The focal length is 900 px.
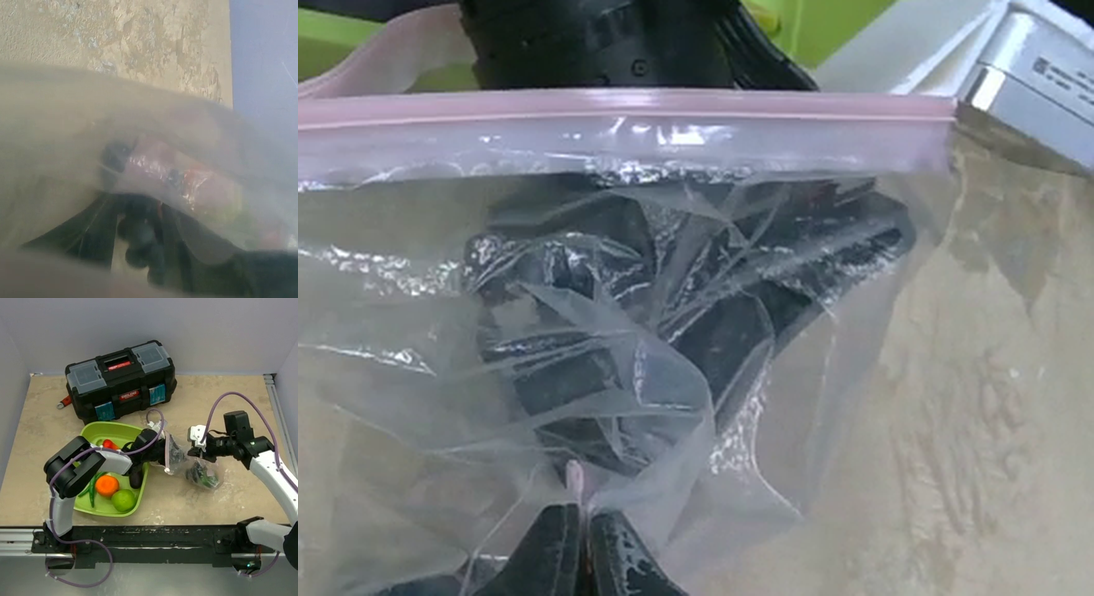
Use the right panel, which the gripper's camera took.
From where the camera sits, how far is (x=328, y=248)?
0.518 ft

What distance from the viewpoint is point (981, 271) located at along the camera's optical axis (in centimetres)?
39.0

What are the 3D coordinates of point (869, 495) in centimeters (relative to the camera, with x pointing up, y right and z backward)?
(-7.5, 6.4, -34.8)

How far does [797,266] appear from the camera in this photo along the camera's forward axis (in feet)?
0.644

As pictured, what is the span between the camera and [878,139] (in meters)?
0.172

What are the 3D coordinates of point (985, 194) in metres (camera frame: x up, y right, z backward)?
(0.044, 0.123, -0.401)

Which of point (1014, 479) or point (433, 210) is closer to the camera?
point (433, 210)

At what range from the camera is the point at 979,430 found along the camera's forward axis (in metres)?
0.371

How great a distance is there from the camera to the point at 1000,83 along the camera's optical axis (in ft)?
0.683

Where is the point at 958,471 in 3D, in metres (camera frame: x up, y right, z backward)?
(-0.068, 0.101, -0.363)

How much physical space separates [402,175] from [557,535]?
0.068m

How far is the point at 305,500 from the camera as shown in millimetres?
280

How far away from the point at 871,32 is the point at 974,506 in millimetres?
206

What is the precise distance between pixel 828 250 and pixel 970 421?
7.85 inches

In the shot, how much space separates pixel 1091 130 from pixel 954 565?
0.196m

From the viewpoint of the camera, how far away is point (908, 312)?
37.3 cm

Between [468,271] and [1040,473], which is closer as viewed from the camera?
[468,271]

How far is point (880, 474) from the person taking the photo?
0.351 m

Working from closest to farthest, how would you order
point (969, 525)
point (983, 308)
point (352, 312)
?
point (352, 312) → point (969, 525) → point (983, 308)

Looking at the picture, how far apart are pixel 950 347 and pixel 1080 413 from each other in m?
0.064

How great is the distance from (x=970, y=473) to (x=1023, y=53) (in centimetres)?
20.3

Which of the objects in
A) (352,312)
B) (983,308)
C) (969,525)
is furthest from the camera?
(983,308)
